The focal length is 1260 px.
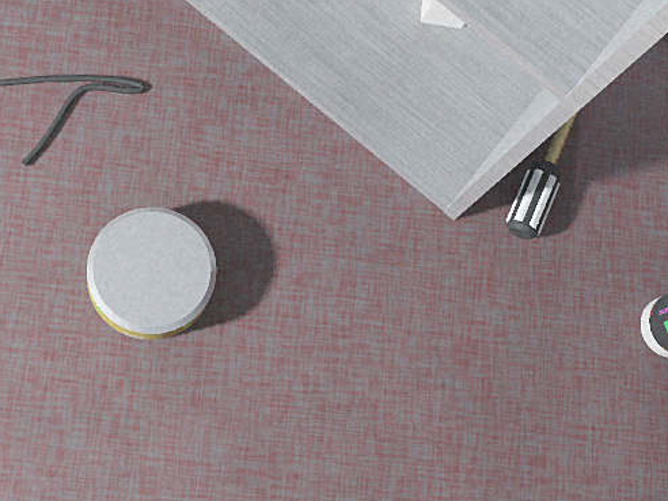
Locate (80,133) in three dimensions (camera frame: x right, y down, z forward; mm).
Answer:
(-176, -81, 872)

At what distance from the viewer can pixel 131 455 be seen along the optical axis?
2.733 ft

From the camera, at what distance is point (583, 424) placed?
892 millimetres

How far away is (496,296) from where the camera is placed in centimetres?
90.0

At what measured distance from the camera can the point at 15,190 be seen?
856mm

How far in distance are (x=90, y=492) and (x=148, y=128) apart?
0.251m

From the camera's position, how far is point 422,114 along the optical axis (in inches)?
35.81

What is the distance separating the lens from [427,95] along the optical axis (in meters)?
0.913

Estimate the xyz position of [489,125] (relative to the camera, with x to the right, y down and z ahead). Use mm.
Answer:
(113, -91, 917)

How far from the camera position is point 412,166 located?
90.0cm

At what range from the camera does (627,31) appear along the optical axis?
2.027 feet

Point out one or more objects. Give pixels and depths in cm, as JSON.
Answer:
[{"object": "screwdriver", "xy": [538, 189], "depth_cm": 89.8}, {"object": "can", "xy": [151, 273], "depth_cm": 82.5}]
